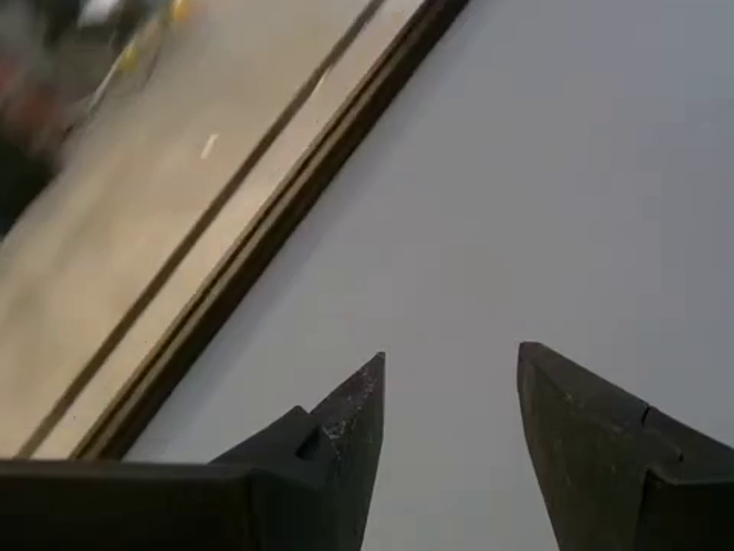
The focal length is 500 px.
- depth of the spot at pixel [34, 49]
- 259.5cm
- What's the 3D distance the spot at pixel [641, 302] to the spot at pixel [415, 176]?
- 15.2cm
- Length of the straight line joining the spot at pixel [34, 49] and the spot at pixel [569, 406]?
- 326.3cm
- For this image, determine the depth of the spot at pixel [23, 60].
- 256.7cm
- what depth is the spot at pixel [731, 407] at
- 18.6cm
